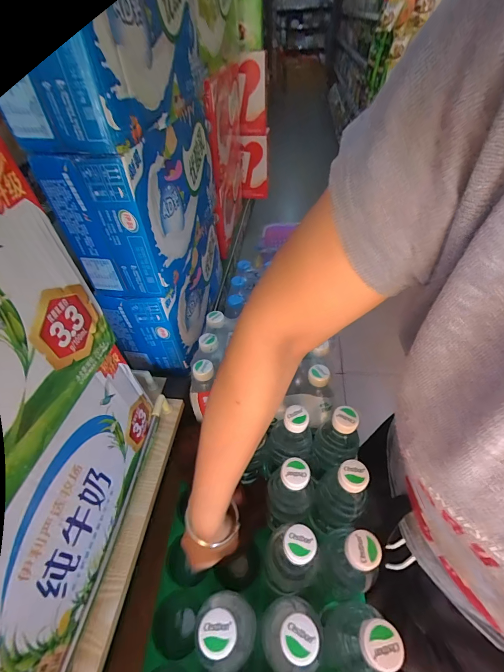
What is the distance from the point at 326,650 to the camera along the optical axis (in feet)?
1.178

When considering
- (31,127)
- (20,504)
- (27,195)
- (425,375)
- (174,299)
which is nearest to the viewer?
(425,375)

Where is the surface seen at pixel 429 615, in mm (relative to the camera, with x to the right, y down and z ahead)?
(226, 355, 391)

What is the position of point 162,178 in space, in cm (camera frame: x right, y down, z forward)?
(-12.2, -21.3, 41.7)

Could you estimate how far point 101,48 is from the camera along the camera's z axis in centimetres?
28.5

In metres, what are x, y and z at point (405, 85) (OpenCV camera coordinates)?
(0.073, -0.120, 0.147)

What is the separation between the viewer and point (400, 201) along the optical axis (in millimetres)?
162

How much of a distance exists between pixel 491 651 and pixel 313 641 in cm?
21.5

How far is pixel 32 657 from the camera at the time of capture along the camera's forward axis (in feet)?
0.846

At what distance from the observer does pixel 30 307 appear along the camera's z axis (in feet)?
0.762

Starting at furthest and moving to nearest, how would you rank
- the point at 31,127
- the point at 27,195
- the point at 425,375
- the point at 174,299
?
the point at 174,299 → the point at 31,127 → the point at 27,195 → the point at 425,375

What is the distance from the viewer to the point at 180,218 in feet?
1.586

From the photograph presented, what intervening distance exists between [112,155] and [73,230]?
12.3cm

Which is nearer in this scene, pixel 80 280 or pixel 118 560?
pixel 80 280

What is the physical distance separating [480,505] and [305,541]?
18.8 cm

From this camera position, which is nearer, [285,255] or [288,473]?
[285,255]

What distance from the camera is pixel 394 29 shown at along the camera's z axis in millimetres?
1522

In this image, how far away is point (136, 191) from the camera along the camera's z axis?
1.170ft

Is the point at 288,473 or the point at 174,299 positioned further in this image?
the point at 174,299

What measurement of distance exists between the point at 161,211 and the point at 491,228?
39.2 centimetres

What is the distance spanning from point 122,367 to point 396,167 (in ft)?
1.146

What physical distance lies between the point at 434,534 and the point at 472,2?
33.9 cm

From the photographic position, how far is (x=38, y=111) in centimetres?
30.5
